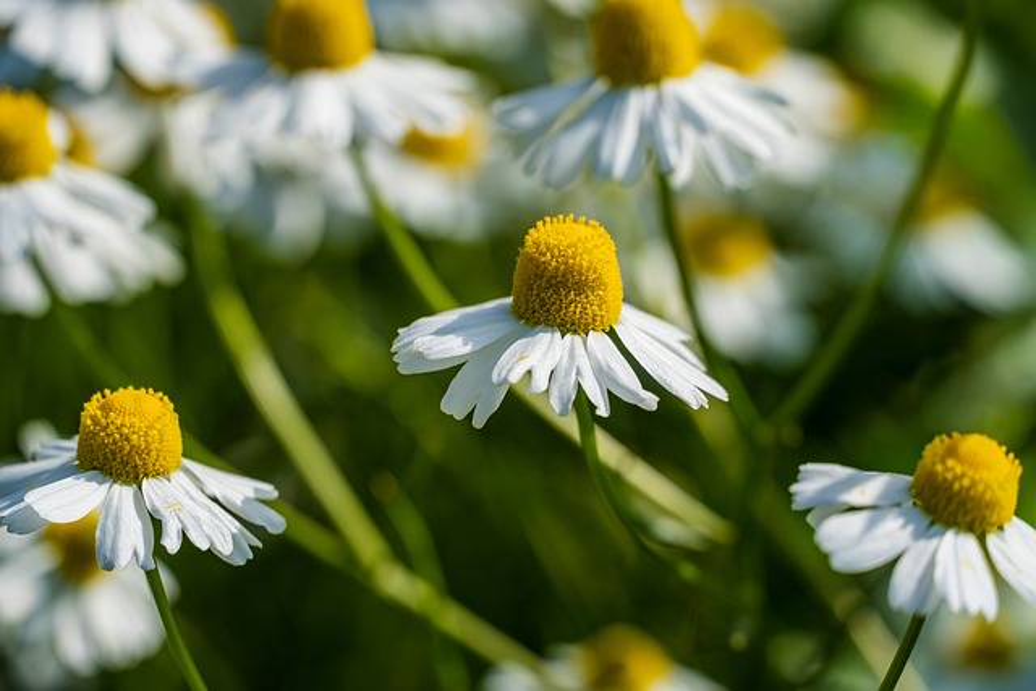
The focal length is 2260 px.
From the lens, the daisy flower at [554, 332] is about 15.6 cm away.
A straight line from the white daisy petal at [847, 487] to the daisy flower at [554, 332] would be 2.3 cm long.
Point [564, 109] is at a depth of 18.8 cm.
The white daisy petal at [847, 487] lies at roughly 15.0 cm from the camera.
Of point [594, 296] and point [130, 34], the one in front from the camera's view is point [594, 296].
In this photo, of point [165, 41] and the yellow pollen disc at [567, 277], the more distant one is point [165, 41].
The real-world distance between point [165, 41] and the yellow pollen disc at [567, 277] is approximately 7.8 cm.
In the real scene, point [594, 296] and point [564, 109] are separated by 3.5 cm, point to point.
